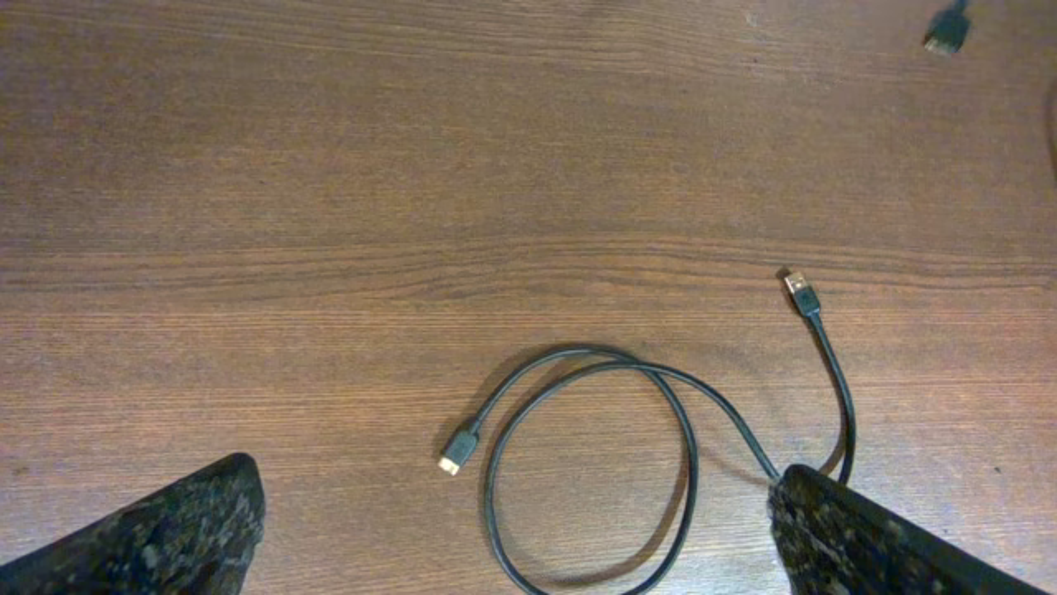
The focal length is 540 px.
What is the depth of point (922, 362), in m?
0.395
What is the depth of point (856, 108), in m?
0.431
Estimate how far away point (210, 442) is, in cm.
29.9
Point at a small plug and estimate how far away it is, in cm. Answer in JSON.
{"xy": [459, 447], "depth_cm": 31.4}
